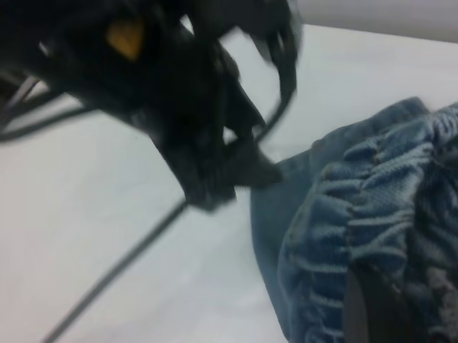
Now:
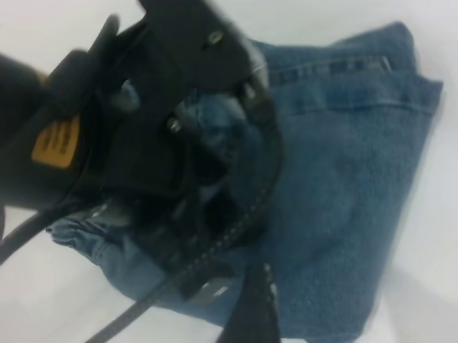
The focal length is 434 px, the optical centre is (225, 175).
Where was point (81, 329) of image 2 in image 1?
out of view
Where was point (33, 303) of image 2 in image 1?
out of view
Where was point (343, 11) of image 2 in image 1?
out of view
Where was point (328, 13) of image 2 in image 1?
out of view
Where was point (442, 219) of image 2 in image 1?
out of view
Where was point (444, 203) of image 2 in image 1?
out of view
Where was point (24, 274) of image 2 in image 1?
[145, 322]
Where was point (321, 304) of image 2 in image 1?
out of view
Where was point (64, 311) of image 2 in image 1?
out of view
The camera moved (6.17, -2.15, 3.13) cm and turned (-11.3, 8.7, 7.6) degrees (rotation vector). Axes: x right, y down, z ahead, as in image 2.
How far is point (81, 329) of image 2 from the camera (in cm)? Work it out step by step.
In image 1: out of view, so can't triangulate
Depth ≈ 40.8 cm
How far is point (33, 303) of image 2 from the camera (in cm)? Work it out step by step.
In image 1: out of view, so can't triangulate
Depth ≈ 44.0 cm
